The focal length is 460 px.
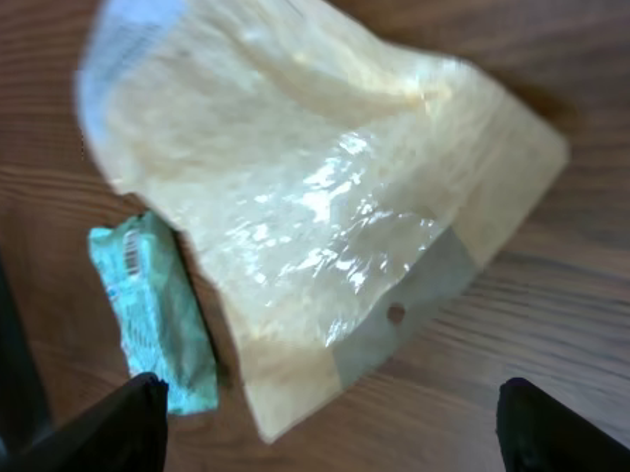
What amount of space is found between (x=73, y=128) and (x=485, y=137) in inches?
10.68

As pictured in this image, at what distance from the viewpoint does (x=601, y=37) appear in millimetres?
134

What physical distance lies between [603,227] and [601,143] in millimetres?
28

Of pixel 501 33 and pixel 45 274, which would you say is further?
pixel 45 274

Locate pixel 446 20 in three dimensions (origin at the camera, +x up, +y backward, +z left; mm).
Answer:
(77, -159, -47)

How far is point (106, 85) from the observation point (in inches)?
7.88

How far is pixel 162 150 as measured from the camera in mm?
188

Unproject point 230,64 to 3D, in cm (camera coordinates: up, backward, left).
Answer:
(6.7, -17.9, 3.2)

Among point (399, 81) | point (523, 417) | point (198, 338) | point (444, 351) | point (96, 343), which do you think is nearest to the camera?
point (523, 417)

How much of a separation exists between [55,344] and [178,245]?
232 millimetres

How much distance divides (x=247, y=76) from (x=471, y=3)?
0.085 meters

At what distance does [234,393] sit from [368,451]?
0.095 metres

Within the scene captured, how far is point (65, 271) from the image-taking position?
0.373m

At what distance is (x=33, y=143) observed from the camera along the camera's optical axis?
34.5 centimetres

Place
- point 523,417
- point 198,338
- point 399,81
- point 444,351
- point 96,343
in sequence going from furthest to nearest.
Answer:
point 96,343 → point 198,338 → point 444,351 → point 399,81 → point 523,417

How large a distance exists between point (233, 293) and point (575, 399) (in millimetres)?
143

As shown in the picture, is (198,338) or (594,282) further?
(198,338)

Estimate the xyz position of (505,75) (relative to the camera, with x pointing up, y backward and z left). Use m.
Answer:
(0.055, -0.153, -0.066)

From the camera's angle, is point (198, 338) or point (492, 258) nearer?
point (492, 258)

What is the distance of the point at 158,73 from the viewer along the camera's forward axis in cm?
18.8

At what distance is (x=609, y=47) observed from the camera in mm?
134

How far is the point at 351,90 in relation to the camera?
16.7 cm

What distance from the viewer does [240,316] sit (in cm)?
20.3
